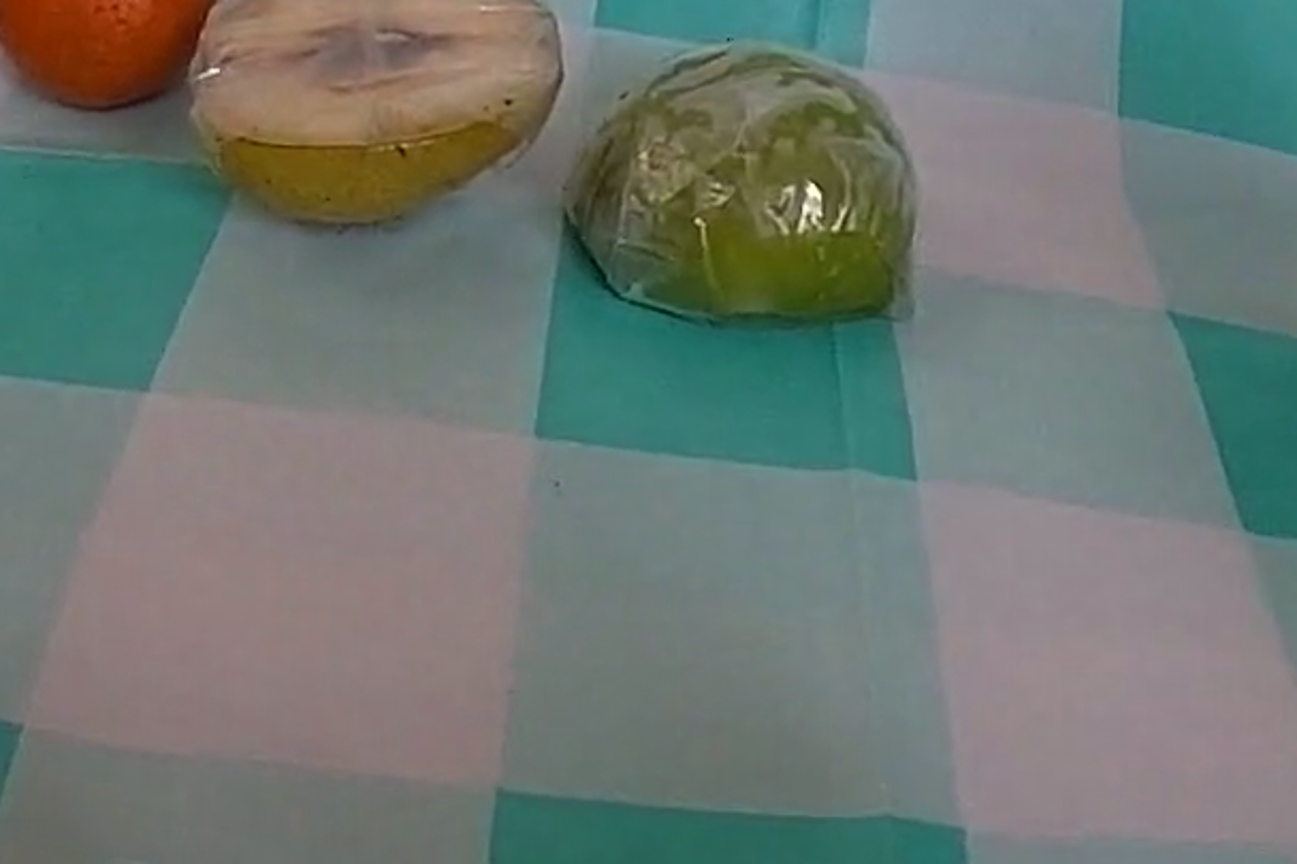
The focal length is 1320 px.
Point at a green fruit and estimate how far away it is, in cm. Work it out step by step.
Pixel: (747, 184)
Opposite edges: (572, 183), (914, 183)
Apparent span = 914 - 572 = 342 px
True span ≈ 5.5 cm
Depth = focal length * true span / apparent span = 1320 * 5.5 / 342 = 21.2 cm
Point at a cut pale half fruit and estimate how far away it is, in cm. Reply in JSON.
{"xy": [357, 88], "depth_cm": 18.8}
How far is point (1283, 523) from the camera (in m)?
0.21
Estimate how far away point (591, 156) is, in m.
0.21
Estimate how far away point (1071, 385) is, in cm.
22.0
